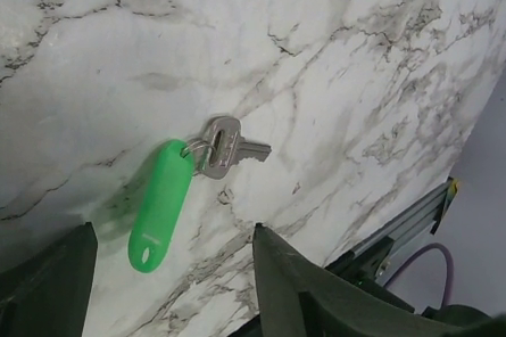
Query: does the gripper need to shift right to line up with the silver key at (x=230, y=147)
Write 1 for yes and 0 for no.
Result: 1
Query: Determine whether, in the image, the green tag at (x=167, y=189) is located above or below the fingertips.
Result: above
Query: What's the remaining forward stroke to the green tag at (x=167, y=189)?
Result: 17 millimetres
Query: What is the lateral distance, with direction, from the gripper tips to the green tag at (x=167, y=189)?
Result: left 2 millimetres
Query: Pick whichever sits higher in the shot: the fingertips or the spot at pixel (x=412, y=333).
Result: the fingertips
